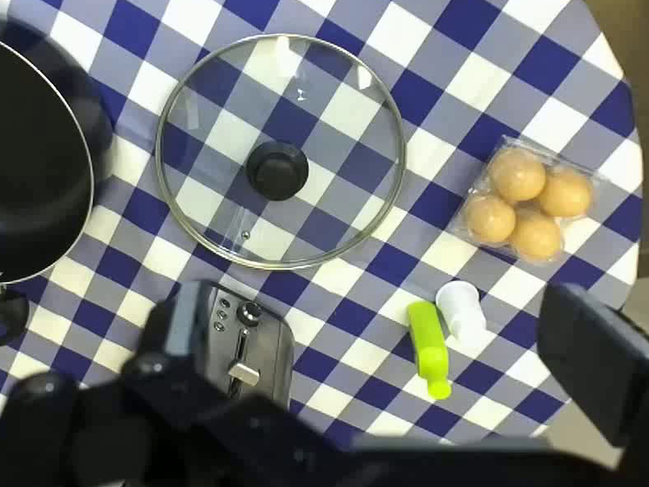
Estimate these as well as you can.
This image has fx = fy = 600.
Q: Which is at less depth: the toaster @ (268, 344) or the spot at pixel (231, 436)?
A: The spot at pixel (231, 436).
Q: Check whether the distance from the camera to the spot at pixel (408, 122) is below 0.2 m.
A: No.
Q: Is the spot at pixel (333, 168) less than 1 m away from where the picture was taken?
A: Yes.
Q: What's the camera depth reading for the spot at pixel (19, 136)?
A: ~0.591 m.
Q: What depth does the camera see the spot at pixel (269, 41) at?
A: ~0.556 m.
